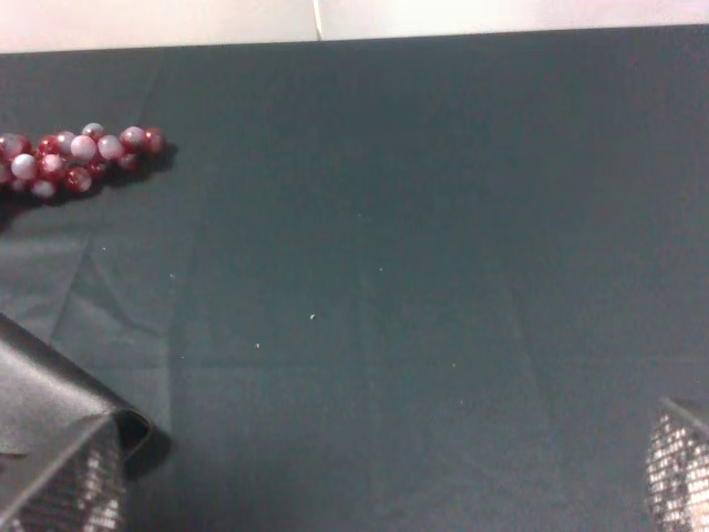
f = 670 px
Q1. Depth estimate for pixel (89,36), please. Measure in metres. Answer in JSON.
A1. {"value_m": 0.672}

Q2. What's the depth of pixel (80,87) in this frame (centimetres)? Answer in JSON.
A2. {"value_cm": 63.7}

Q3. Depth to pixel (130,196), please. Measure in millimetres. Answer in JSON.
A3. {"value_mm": 531}

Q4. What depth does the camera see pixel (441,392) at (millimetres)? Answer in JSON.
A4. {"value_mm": 399}

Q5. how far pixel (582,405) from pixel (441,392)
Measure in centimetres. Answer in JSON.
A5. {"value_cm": 8.0}

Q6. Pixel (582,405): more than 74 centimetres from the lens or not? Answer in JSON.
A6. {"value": false}

